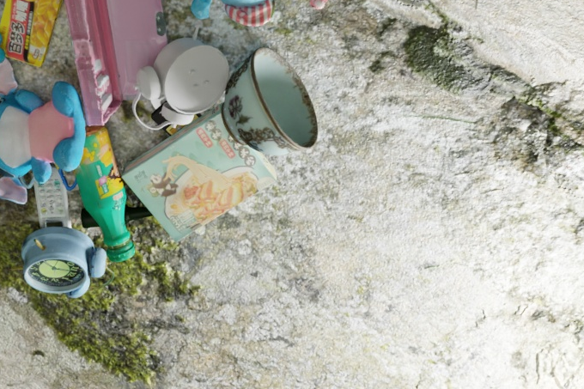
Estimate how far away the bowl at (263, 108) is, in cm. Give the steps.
Endpoints: (268, 48), (268, 155)
True size ≈ 15.5 cm
Size in pixels = 155 - 48 = 107 px
Focal length ≈ 790 px
Distance = focal length · true size / size in pixels = 790 · 15.5 / 107 = 114.4 cm
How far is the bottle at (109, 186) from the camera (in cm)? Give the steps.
Endpoints: (90, 127), (114, 261)
True size ≈ 21.0 cm
Size in pixels = √((114 - 90)² + (261 - 127)²) = 136 px
Distance = focal length · true size / size in pixels = 790 · 21.0 / 136 = 122.0 cm
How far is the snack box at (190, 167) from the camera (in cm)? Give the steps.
Endpoints: (155, 219), (261, 153)
True size ≈ 19.2 cm
Size in pixels = √((261 - 155)² + (219 - 153)²) = 125 px
Distance = focal length · true size / size in pixels = 790 · 19.2 / 125 = 121.3 cm
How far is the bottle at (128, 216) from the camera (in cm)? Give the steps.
Endpoints: (80, 218), (151, 214)
True size ≈ 11.4 cm
Size in pixels = √((151 - 80)² + (218 - 214)²) = 71 px
Distance = focal length · true size / size in pixels = 790 · 11.4 / 71 = 126.8 cm
